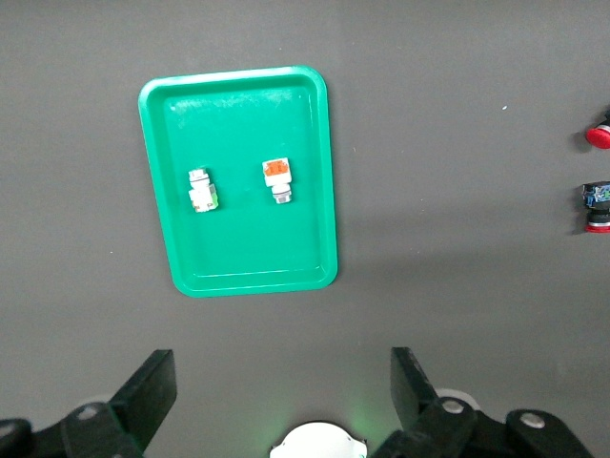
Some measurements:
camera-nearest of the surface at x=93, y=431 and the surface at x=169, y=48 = The surface at x=93, y=431
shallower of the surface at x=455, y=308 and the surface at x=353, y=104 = The surface at x=353, y=104
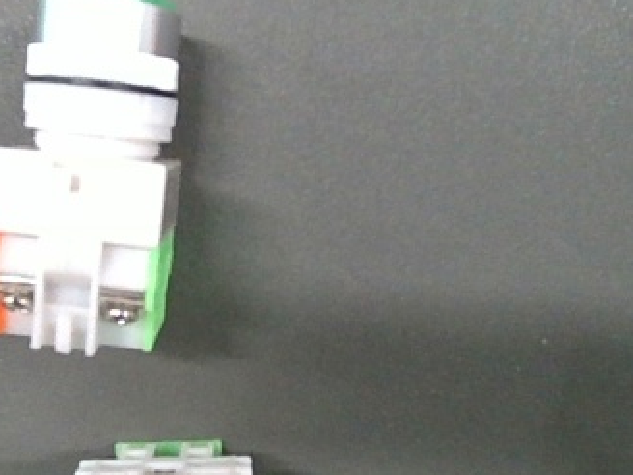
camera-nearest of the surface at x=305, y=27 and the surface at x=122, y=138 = The surface at x=122, y=138
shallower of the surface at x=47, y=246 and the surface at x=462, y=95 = The surface at x=47, y=246
